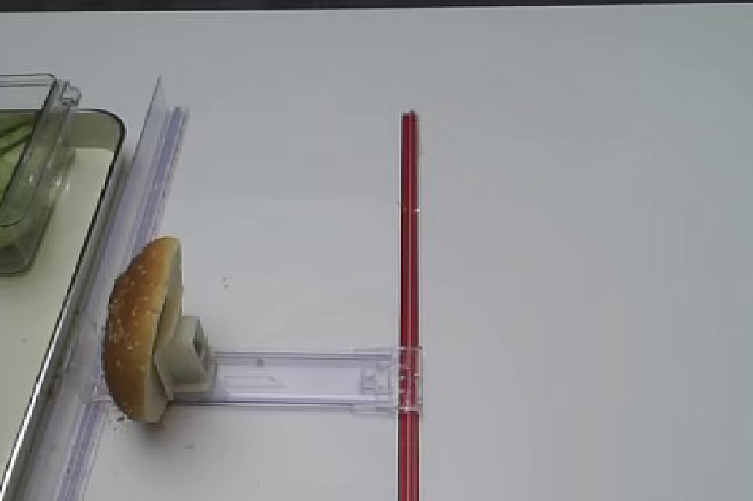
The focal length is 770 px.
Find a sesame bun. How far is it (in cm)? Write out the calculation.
Position in the image: (138, 311)
Endpoints: (129, 415), (152, 241)
Span in pixels = sqrt((152 - 129)^2 + (415 - 241)^2) = 176 px
True span ≈ 8.3 cm
Distance from the camera = focal length * true span / span in pixels = 770 * 8.3 / 176 = 36.3 cm
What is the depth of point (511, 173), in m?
0.500
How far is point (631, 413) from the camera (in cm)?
39.1
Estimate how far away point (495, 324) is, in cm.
42.8
